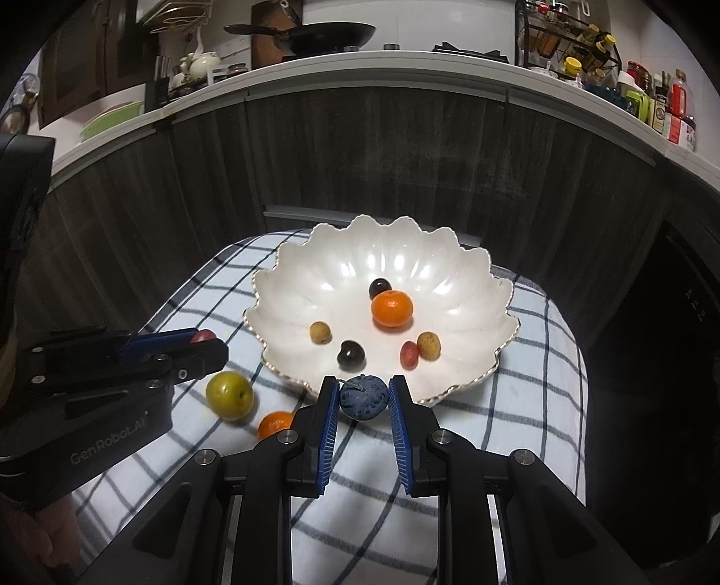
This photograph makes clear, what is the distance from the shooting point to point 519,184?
44.7cm

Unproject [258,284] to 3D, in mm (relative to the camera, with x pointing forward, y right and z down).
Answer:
(293, -117, -29)

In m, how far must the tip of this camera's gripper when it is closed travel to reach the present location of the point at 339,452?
0.131

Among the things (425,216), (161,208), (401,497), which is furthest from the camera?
(161,208)

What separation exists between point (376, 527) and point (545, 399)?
21.0 centimetres

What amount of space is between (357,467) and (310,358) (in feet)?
0.401

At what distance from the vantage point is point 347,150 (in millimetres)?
533

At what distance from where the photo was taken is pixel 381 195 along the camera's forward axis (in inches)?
23.10

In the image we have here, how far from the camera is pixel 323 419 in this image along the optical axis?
88 mm

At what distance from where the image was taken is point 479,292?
0.312m

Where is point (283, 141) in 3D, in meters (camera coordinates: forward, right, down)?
(0.557, -0.193, -0.406)

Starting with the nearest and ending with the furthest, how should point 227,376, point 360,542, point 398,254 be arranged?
point 360,542, point 227,376, point 398,254

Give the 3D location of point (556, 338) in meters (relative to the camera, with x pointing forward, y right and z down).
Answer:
(0.296, 0.250, 0.037)

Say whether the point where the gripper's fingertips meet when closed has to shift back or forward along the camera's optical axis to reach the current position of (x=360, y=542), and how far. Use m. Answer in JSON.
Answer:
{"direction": "forward", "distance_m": 0.032}

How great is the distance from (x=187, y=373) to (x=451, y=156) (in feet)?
1.814

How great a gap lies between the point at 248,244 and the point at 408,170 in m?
0.353

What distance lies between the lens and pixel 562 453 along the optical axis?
191 millimetres

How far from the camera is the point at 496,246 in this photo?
0.563 metres

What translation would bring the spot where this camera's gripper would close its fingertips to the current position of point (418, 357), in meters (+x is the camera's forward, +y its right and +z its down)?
(0.159, 0.057, 0.014)

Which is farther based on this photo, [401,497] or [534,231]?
[534,231]

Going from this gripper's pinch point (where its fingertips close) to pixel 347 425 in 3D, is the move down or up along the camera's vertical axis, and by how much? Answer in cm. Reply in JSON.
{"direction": "down", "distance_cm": 7.0}

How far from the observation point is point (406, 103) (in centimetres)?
42.1

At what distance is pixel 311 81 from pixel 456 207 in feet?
1.382

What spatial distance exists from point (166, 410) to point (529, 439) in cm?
28.0

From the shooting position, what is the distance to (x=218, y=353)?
136mm

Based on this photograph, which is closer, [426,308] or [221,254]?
[426,308]
